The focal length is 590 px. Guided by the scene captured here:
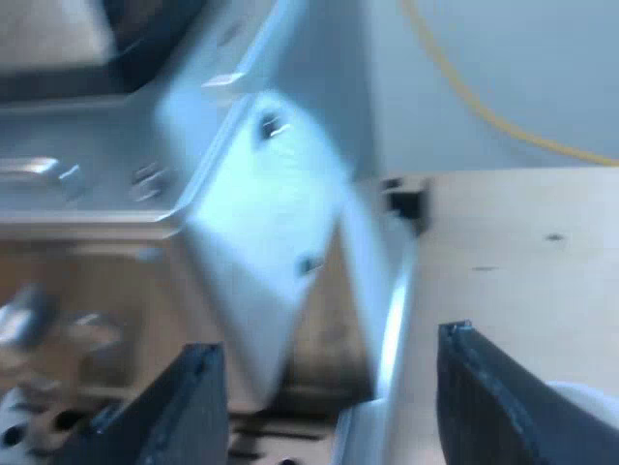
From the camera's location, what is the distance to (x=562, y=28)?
0.77 meters

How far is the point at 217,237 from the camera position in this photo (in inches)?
7.05

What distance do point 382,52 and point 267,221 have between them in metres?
0.70

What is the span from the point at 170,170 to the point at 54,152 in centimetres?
4.4

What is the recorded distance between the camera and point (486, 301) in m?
0.52

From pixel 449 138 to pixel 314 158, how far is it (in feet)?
2.27

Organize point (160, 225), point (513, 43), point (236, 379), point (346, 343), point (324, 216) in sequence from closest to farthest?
point (160, 225) → point (236, 379) → point (324, 216) → point (346, 343) → point (513, 43)

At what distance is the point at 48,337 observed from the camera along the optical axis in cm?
21.6

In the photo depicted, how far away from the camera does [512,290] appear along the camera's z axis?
0.52m

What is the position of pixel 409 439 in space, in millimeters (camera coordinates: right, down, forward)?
(69, 147, 446)

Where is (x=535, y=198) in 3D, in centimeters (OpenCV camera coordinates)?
(21.8, -4.6, 59.8)

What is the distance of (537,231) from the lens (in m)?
0.57

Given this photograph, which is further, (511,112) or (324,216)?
(511,112)

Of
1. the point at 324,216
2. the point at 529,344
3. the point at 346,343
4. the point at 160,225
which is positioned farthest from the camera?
the point at 529,344

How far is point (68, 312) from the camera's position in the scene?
0.663 feet

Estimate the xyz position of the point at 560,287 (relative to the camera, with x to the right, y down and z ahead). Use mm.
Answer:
(210, 38, 516)

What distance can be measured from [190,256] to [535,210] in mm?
488

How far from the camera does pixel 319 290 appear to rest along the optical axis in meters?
0.35

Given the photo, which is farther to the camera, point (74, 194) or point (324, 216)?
point (324, 216)

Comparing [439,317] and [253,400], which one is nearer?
[253,400]

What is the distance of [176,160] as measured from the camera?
0.18 m

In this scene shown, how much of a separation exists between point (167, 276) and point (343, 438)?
0.853ft
